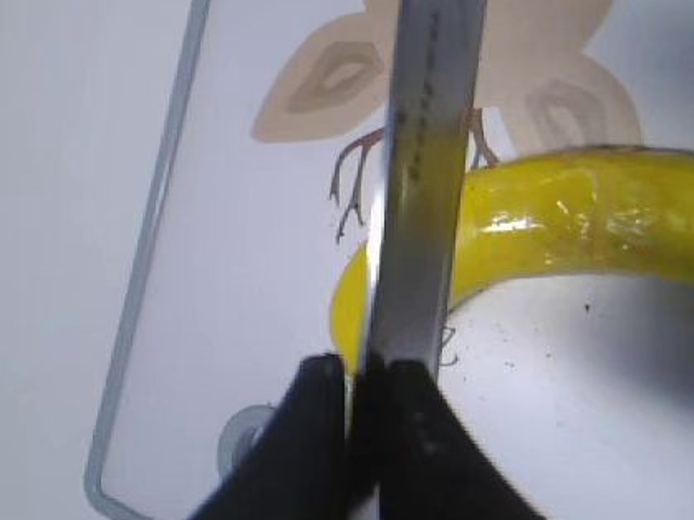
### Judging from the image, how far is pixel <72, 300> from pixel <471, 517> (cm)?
My estimate is 30.3 cm.

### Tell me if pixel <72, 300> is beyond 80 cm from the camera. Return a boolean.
False

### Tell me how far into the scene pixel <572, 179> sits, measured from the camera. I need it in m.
Roughly 0.227 m from the viewpoint.

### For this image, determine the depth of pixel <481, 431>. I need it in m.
Depth: 0.276 m.

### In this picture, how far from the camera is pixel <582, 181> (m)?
Estimated at 0.226 m.

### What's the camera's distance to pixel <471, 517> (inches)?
About 3.1 in from the camera.

